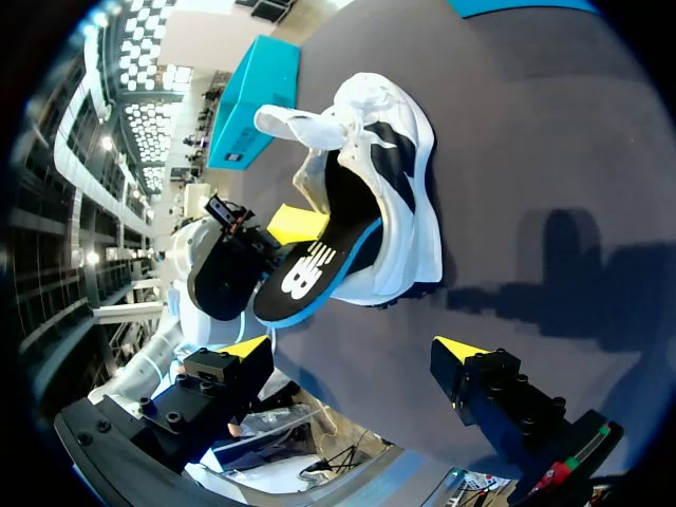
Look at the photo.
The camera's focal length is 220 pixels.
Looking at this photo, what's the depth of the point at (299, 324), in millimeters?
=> 446 millimeters
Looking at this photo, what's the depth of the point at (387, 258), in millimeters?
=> 172 millimeters
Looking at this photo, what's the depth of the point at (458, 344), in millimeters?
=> 94 millimeters
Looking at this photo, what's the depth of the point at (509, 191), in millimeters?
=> 164 millimeters
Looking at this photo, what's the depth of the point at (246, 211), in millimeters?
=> 193 millimeters
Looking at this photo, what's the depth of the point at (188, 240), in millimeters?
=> 232 millimeters
